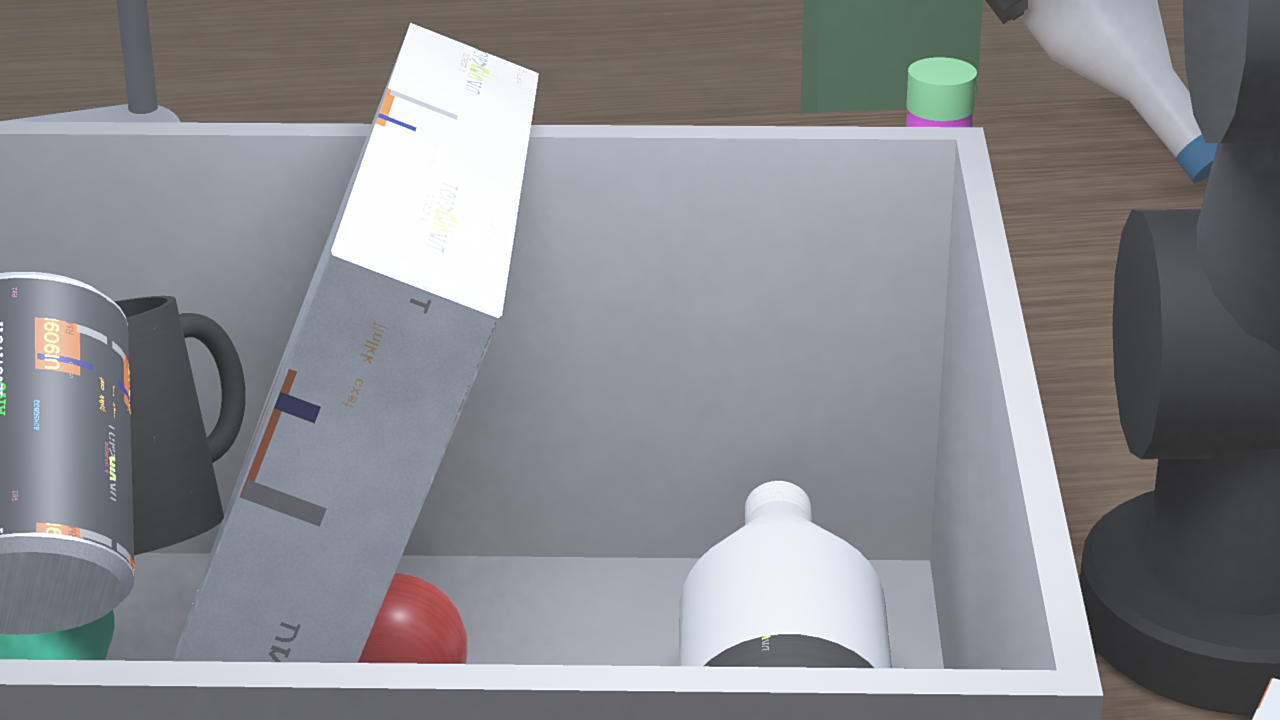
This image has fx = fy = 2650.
Question: Camera-wise, the spot at pixel (x=842, y=533) or the box seen at (x=373, y=366), which is closer?
Answer: I'd say the box seen at (x=373, y=366).

Question: If you stretched a string from the spot at pixel (x=428, y=73) straight to the box seen at (x=373, y=366), how long would it be? Measure in mm.
Answer: 236 millimetres

Question: Guess how far the spot at pixel (x=110, y=375) is from the lens. Measure in mm.
Answer: Close to 932 millimetres.

Question: Looking at this photo, what's the depth of the spot at pixel (x=1173, y=573)? Measure in mm.
Answer: 1157 millimetres or so.

Question: What is the distance between the camera and the spot at pixel (x=771, y=433)? Measure in mm.
Answer: Depth: 1204 millimetres.

Question: What's the length of the vector from the spot at pixel (x=0, y=451) to the spot at pixel (x=800, y=606)? Measure in mm.
Answer: Roughly 330 millimetres in a straight line.

Question: Which is at less depth: the spot at pixel (x=428, y=73) or the spot at pixel (x=0, y=451)?
Answer: The spot at pixel (x=0, y=451) is nearer the lens.

Question: Say the depth of the spot at pixel (x=800, y=606). Measure in mm.
Answer: Roughly 1055 millimetres from the viewpoint.

